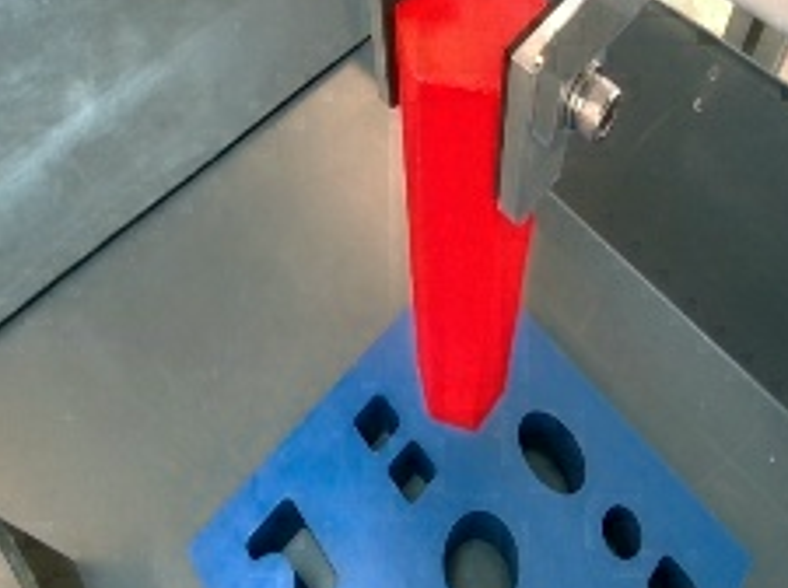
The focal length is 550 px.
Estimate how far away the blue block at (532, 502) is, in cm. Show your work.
Physical span ≈ 27.6 cm
Edges: (229, 502), (698, 502)
Span in pixels = 698 - 229 = 469 px
Depth = focal length * physical span / span in pixels = 550 * 27.6 / 469 = 32.4 cm
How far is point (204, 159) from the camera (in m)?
0.497
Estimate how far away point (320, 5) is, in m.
0.546
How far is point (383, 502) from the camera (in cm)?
32.1
